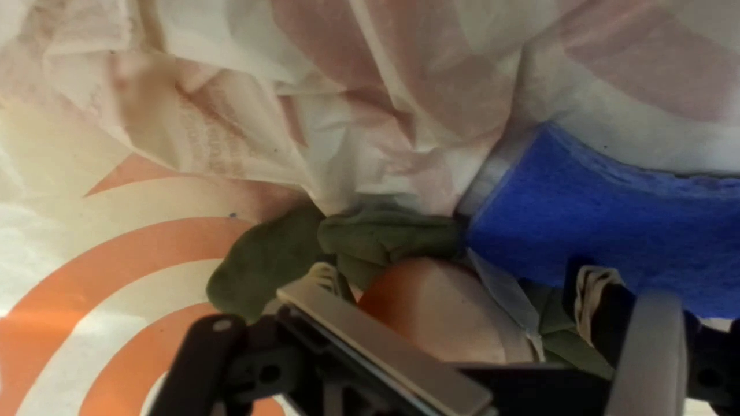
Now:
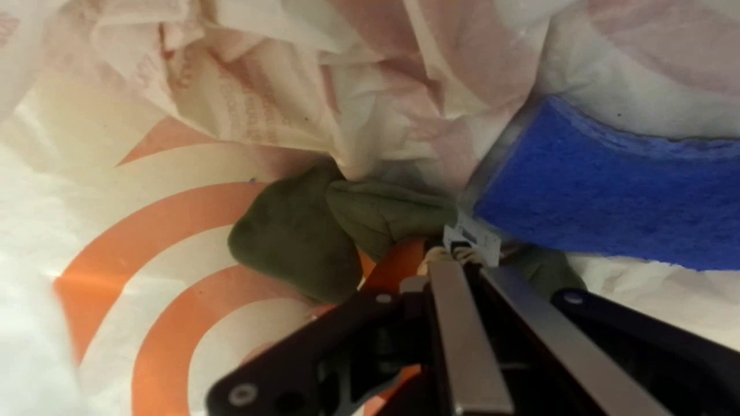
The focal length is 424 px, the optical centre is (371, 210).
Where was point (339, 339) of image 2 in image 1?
on the gripper
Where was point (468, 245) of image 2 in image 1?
moved
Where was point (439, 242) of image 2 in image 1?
moved
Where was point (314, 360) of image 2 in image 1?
on the gripper
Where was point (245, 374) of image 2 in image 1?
on the gripper
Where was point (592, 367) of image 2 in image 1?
on the gripper
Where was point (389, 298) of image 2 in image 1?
on the gripper
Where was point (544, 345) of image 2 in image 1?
on the gripper
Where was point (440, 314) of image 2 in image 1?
on the gripper
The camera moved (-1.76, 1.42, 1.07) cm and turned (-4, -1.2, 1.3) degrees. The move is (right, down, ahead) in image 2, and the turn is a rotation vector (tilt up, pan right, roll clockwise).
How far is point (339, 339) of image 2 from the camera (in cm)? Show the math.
Same point in image 1: it moves with the camera, so can't triangulate
Depth by eye ≈ 9.9 cm
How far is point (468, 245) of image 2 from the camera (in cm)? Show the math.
Same point in image 1: it moved, so can't triangulate
Depth by eye ≈ 17.0 cm
